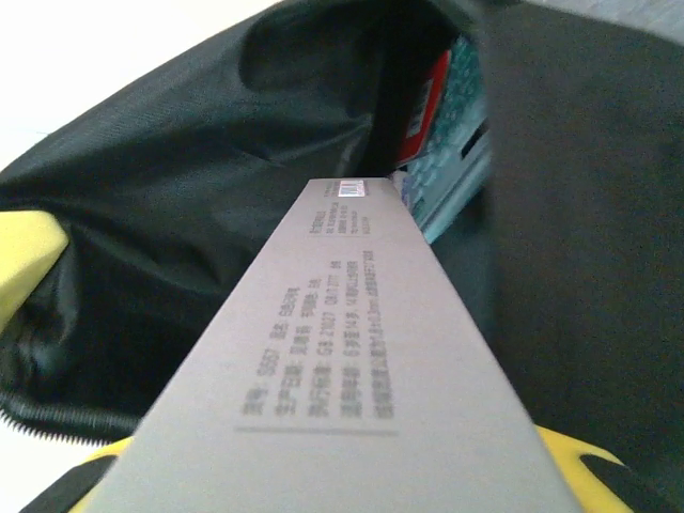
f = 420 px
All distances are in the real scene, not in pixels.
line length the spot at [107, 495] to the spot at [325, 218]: 10 cm.
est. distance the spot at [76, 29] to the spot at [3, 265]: 52 cm.
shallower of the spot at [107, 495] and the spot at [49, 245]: The spot at [107, 495].
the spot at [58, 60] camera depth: 56 cm.
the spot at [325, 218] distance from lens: 13 cm.
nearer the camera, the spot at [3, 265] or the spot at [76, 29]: The spot at [3, 265].
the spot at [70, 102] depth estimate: 64 cm.
